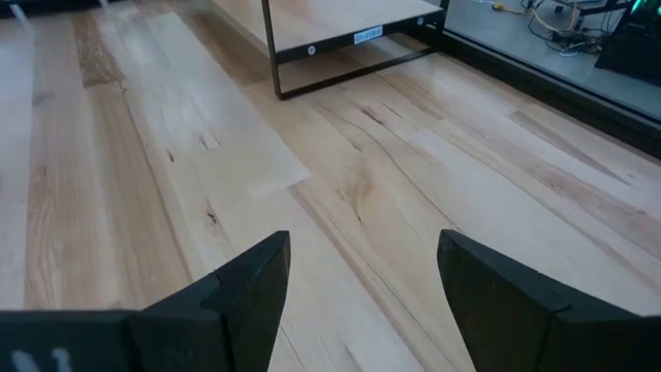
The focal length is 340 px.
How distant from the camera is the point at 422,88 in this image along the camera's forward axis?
0.33m

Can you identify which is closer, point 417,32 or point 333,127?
point 333,127

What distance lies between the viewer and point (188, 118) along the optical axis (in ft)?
0.97

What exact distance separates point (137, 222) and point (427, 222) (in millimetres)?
183

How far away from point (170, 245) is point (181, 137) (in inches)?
4.37

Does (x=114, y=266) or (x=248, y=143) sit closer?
(x=114, y=266)

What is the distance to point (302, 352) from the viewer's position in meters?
0.16

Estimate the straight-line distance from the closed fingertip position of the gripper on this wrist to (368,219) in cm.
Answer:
10.3

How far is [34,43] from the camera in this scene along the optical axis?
0.42 m

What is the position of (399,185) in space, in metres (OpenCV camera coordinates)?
(0.046, -0.001, 0.233)

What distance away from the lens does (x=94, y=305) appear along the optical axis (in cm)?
17.3

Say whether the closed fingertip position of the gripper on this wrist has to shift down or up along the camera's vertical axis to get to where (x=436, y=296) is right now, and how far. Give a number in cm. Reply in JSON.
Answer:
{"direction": "down", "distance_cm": 3.8}

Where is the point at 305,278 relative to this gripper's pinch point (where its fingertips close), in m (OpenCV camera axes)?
(-0.025, 0.031, 0.074)

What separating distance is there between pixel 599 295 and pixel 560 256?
25mm

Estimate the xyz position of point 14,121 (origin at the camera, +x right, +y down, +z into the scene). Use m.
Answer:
(-0.283, -0.058, 0.296)

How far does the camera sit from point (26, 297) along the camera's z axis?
0.580 feet

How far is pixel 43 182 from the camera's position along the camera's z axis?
0.786 feet

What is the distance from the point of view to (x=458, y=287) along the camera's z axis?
9.1 cm

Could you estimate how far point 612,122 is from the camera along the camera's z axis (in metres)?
0.27

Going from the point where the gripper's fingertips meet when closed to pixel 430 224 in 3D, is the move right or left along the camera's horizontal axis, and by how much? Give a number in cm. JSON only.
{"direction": "right", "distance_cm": 5.0}

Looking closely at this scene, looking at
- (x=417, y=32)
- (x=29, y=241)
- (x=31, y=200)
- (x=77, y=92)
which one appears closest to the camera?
(x=29, y=241)

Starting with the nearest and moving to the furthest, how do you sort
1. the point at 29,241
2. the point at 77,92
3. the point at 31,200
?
the point at 29,241
the point at 31,200
the point at 77,92

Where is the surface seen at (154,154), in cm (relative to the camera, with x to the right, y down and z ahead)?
(-13.9, -2.5, 26.1)

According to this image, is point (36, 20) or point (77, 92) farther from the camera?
point (36, 20)

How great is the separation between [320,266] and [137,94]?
268mm

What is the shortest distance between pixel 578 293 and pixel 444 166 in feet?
0.62

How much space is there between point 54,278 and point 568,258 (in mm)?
289
